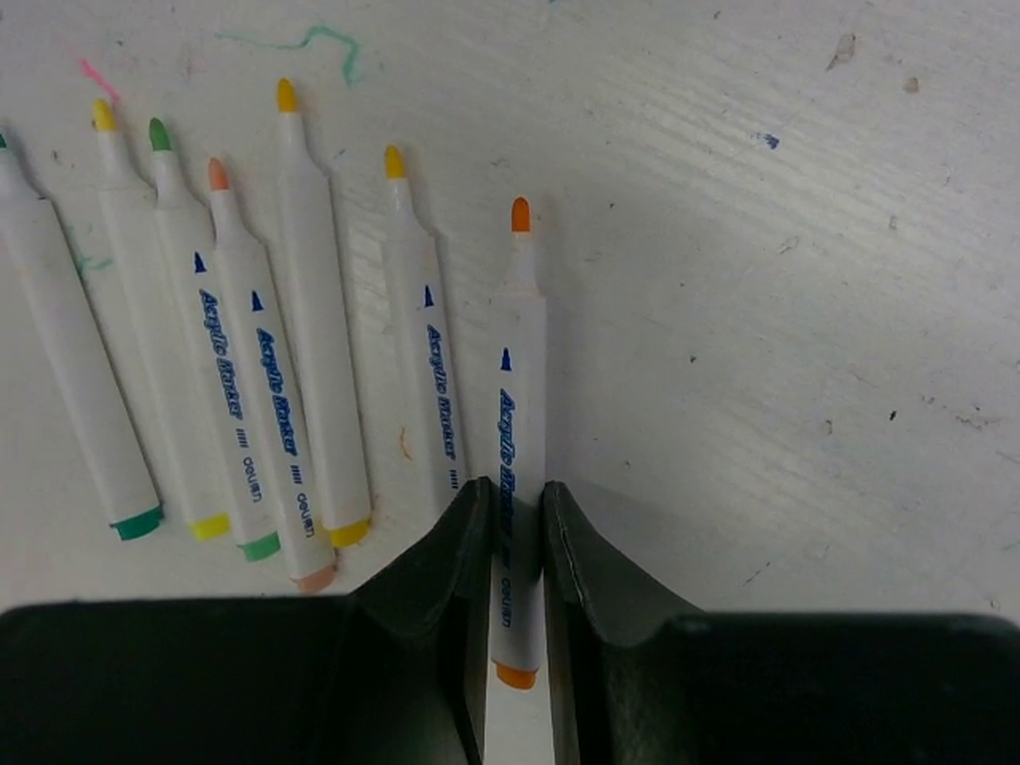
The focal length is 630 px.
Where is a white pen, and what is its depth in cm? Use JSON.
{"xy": [416, 303], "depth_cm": 14.4}
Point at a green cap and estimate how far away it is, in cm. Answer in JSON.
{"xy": [136, 526], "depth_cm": 17.4}
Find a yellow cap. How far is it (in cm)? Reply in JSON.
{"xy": [341, 537], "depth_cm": 16.2}
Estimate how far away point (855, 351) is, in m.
0.14
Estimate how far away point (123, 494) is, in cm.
17.1
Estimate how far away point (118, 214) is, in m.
0.15
